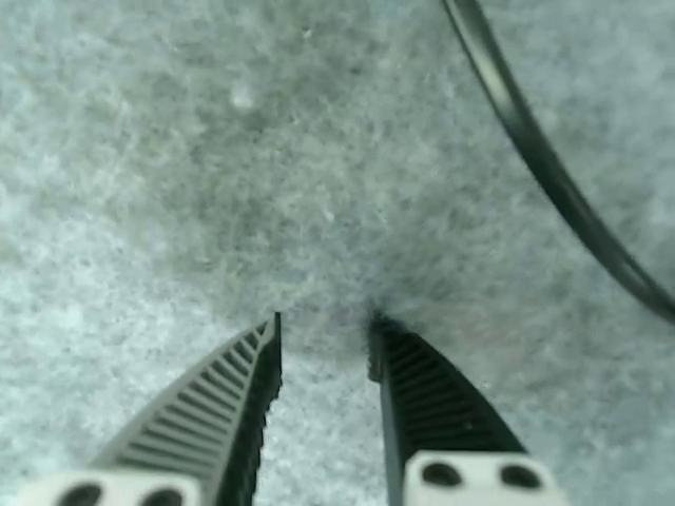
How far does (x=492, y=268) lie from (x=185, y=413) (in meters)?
0.08

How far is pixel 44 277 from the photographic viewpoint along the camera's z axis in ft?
0.42

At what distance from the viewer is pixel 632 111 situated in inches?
3.96

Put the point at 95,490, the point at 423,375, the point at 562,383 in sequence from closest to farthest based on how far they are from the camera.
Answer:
the point at 95,490 < the point at 423,375 < the point at 562,383

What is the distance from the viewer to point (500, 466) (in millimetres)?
72

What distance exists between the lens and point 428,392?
0.09 metres

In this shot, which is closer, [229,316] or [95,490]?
[95,490]

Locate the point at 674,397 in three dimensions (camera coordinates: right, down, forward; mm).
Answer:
(99, 42, 137)

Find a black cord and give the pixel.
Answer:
(548, 168)

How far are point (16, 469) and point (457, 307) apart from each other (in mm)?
152

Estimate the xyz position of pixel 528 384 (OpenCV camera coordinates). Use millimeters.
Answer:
(57, 38, 136)

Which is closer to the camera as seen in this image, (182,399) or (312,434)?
(182,399)

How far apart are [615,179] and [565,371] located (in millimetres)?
56

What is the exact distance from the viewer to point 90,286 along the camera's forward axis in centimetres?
13.0

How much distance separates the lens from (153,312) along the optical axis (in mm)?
133

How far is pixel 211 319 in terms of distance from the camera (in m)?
0.13

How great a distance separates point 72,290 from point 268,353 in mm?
61

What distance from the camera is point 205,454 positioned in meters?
0.08
